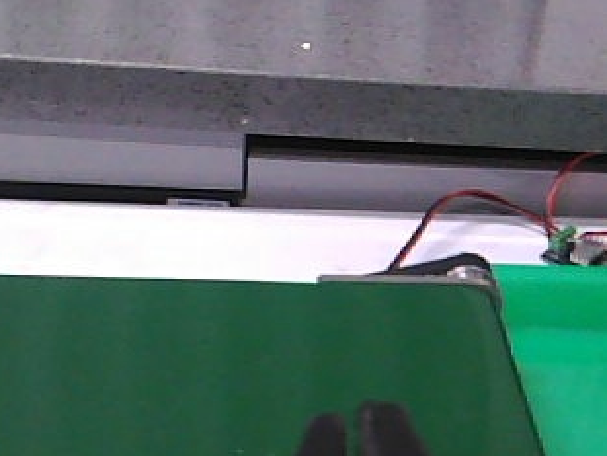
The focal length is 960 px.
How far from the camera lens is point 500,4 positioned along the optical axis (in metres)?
0.682

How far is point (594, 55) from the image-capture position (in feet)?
1.960

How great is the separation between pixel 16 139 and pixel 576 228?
33.5 cm

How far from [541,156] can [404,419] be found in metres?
0.503

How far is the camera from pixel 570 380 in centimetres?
46.4

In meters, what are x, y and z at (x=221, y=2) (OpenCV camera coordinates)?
(-0.055, -0.151, 0.647)

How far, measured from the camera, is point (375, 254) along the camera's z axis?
1.821ft

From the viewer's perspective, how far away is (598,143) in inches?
22.12

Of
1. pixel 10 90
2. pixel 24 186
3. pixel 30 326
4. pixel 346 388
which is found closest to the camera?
pixel 346 388

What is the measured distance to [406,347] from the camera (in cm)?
37.4

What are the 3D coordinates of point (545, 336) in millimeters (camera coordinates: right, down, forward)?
(124, 55, 487)

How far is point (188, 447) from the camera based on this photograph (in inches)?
12.76

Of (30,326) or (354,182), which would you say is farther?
(354,182)

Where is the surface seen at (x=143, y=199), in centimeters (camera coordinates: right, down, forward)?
(-9.9, -1.7, 59.9)

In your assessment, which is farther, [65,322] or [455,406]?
[65,322]

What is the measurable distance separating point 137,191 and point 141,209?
0.014m

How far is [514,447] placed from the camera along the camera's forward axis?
32.7cm

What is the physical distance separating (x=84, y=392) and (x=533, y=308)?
0.240 m

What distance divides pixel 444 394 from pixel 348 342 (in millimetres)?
46

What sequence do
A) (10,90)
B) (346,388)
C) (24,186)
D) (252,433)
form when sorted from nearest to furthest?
(252,433) → (346,388) → (10,90) → (24,186)

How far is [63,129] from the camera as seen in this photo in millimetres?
569

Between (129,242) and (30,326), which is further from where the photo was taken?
(129,242)
